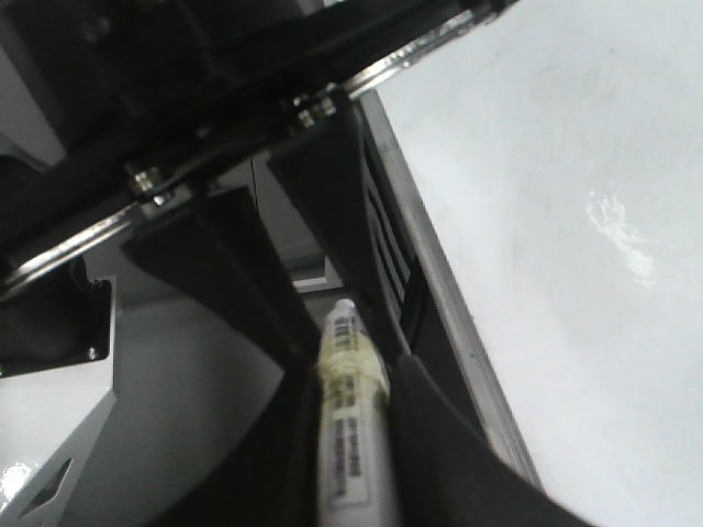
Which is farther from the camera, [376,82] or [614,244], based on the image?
[614,244]

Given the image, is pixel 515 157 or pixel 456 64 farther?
pixel 456 64

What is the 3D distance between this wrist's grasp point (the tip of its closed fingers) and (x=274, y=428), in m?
0.036

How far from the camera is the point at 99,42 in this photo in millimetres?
112

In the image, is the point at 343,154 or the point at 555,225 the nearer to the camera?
the point at 343,154

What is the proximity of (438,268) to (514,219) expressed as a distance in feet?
0.205

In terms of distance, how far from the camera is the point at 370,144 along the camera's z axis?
1.626ft

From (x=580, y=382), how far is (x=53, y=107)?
275 mm

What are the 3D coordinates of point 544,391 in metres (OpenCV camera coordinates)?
(0.106, 0.079, 0.305)

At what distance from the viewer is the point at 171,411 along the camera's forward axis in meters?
1.010

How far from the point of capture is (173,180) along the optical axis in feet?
0.414

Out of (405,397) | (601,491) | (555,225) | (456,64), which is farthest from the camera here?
(456,64)

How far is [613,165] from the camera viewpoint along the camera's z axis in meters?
0.319

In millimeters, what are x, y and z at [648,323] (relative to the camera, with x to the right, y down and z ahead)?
(150, 37, 279)

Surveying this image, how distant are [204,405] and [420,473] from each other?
3.359 feet

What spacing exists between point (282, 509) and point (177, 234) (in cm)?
8.3

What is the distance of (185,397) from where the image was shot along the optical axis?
102.4 cm

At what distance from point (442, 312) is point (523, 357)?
65mm

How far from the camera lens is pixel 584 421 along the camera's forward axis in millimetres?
286

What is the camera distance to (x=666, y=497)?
251 millimetres

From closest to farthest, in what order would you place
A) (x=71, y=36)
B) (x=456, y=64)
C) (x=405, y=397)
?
(x=405, y=397) → (x=71, y=36) → (x=456, y=64)

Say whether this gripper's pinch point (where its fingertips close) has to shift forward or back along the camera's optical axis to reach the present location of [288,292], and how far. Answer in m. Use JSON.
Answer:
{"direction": "forward", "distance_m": 0.023}

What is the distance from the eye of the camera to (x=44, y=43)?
0.390 ft

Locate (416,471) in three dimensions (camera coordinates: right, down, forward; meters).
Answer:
(0.008, 0.030, 0.074)

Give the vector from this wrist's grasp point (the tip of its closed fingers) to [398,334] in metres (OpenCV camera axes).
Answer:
(0.012, -0.006, 0.049)

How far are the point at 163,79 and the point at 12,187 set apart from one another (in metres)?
0.298

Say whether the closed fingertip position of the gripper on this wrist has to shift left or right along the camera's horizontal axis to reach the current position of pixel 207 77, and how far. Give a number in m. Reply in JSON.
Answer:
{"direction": "left", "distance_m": 0.031}
